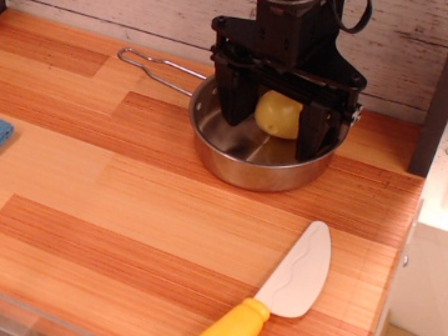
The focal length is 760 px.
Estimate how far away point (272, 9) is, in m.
0.408
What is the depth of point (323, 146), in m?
0.462
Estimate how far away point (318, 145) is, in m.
0.439
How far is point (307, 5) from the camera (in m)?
0.392
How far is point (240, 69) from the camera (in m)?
0.462
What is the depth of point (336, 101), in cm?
42.0
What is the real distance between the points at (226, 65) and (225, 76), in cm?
0.9
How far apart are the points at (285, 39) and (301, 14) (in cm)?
1.9
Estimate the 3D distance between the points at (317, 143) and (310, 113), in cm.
2.1
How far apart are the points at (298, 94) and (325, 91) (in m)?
0.020
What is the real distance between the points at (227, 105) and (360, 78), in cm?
9.3
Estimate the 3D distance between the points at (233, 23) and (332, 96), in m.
0.078
